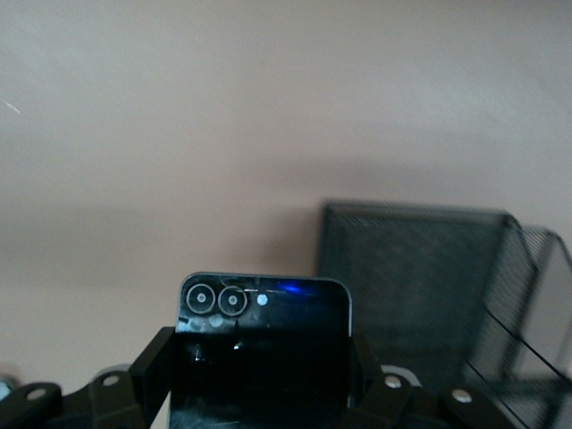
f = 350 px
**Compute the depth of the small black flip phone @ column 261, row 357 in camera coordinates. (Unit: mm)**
145 mm

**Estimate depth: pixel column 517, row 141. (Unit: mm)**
405 mm

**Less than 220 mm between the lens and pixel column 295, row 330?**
yes

